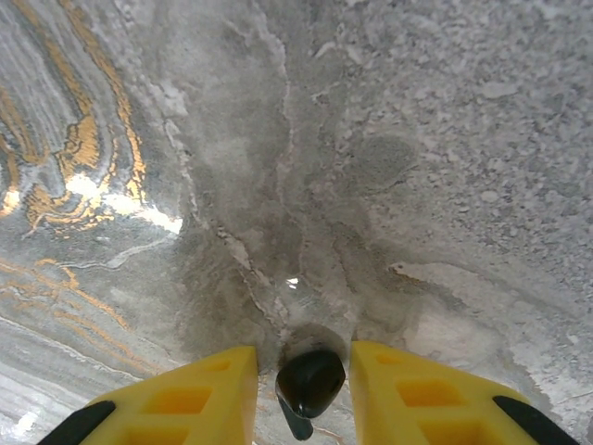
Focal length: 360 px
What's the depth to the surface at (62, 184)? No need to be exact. 0.07 meters
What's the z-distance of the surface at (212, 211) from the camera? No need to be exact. 0.07 meters
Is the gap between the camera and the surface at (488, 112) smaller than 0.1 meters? Yes
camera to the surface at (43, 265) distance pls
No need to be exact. 0.08 meters
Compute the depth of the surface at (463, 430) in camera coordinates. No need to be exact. 0.06 meters
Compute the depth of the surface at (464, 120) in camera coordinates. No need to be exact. 0.07 meters
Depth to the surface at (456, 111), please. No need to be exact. 0.07 meters
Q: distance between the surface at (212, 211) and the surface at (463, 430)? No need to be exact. 0.06 meters
